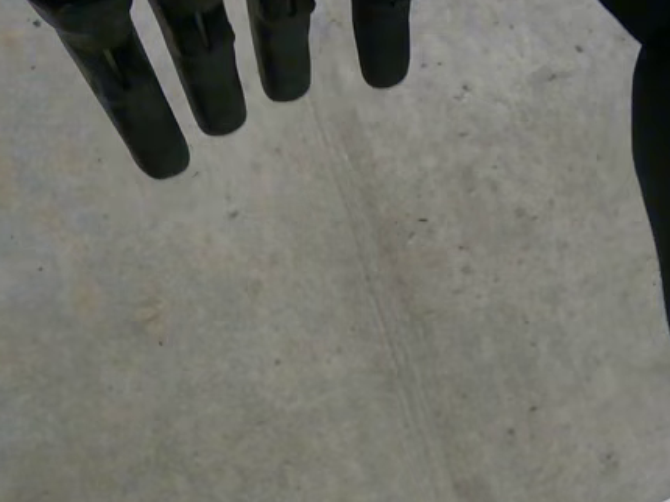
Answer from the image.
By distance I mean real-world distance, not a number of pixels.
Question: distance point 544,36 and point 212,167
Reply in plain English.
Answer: About 468mm, straight-line.

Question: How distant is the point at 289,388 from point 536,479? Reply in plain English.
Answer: Looks like 314mm.

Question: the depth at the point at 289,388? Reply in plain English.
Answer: That's 669mm.

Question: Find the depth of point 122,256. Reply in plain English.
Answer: 672mm from the camera.

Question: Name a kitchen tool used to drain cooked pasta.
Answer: A colander

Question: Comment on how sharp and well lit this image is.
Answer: The image is slightly soft, with dull, fairly even lighting.

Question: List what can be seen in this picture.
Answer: Black robot fingers, grey concrete-like surface

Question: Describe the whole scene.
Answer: Four black fingers of a robotic hand reach in from the top, and another dark part shows along the right edge. Behind them is a bare, grey concrete-like surface with small specks, faint stains and a long faint line running down it. No loose objects stand out.

